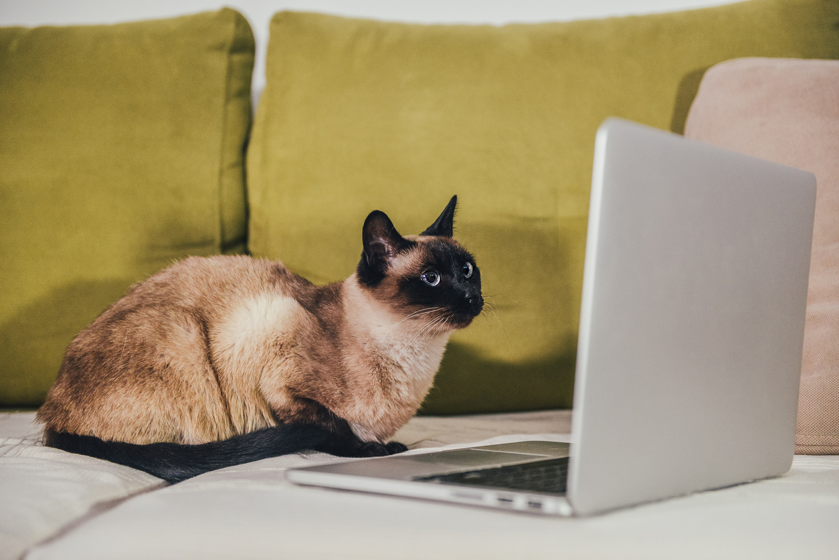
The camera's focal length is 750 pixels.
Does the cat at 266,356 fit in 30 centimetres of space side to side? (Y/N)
Y
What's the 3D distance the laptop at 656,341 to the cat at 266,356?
about 36.3 centimetres
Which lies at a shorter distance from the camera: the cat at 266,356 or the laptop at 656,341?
the laptop
